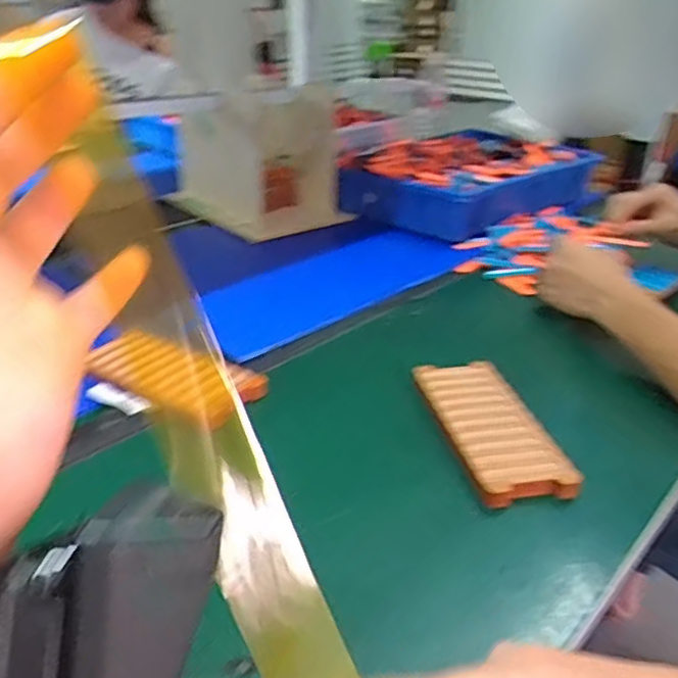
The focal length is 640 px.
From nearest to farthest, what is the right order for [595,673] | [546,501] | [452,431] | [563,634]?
[595,673] → [563,634] → [546,501] → [452,431]

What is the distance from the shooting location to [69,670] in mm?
141

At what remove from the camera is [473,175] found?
1029mm

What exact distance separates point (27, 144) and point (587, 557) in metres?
0.404

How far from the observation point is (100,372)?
0.598 m

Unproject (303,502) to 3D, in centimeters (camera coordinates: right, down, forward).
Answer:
(-2.9, 13.7, 53.6)

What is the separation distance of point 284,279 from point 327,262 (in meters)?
0.082

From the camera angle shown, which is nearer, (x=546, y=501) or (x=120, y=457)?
(x=120, y=457)

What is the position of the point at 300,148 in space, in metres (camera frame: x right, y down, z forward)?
(-0.062, -0.309, 1.043)

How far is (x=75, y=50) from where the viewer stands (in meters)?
0.185

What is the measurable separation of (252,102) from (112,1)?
1175 mm

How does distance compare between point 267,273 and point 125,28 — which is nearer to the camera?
point 267,273

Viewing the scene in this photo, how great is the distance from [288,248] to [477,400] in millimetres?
555

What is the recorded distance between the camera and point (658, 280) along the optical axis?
2.701 ft

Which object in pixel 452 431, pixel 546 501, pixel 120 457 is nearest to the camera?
pixel 120 457

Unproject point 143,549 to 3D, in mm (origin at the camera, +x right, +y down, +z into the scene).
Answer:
(-43, 46, 141)

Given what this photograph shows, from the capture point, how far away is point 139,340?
61.7cm

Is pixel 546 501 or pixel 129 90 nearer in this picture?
pixel 546 501

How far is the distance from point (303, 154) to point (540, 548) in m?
0.784

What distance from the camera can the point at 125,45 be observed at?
2024 millimetres

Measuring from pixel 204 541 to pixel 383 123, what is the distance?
1.389 meters

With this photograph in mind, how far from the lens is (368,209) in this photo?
106.8cm

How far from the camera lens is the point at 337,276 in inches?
40.36
